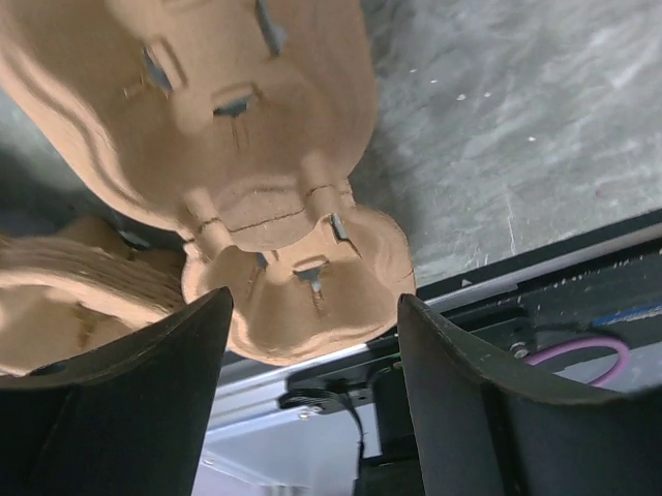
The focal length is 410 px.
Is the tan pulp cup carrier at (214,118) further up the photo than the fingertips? Yes
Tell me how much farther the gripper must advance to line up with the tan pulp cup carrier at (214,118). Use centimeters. 7.1 centimeters
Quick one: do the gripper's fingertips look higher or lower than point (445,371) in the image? Higher
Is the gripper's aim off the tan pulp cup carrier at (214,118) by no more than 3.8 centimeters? No
